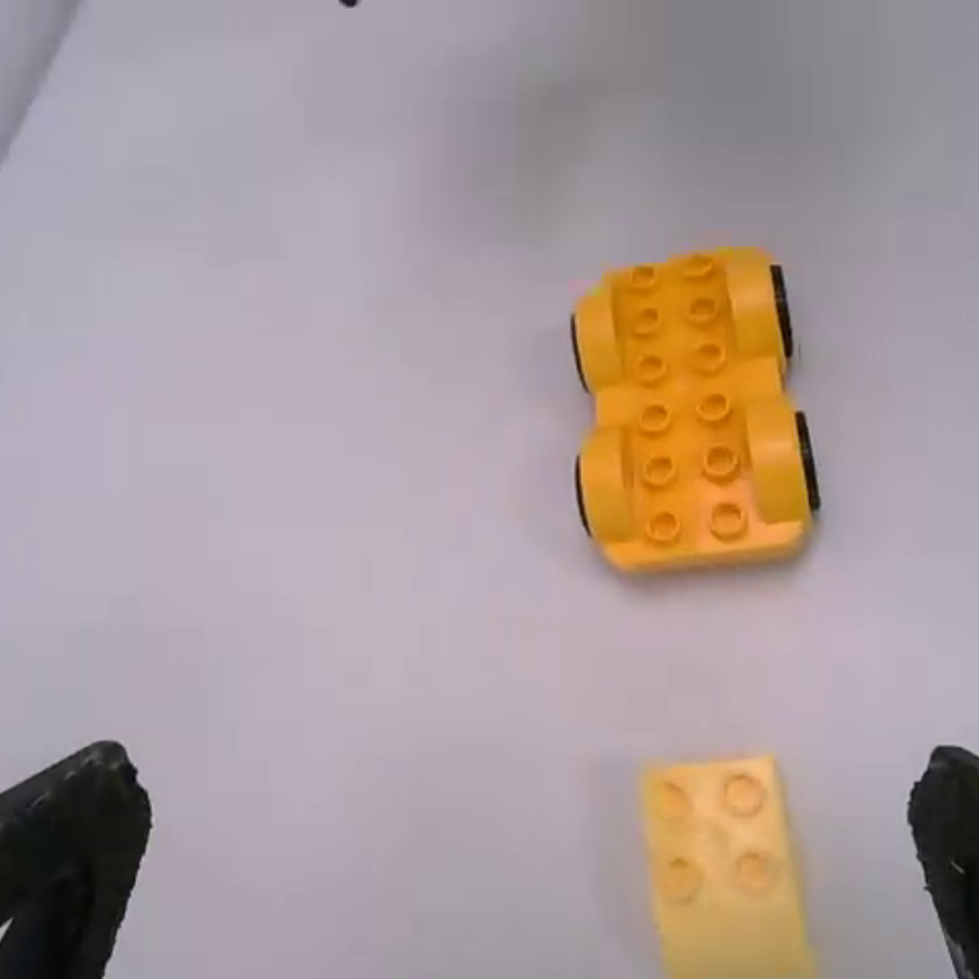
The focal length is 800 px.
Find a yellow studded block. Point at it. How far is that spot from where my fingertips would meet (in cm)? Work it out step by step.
Where the fingertips would meet: at (524, 791), depth ≈ 9.5 cm
Yellow studded block: at (729, 912), depth ≈ 17.0 cm
Ahead = object depth - fingertip depth = 17.0 - 9.5 = 7.5 cm
Right of the fingertips ≈ 4.4 cm
Down from the fingertips ≈ 5.4 cm
Straight-line distance = √(ahead² + right² + down²) = √(7.5² + 4.4² + 5.4²) = 10.2 cm
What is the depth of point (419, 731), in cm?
23.1
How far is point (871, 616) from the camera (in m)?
0.201
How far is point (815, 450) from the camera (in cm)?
22.3
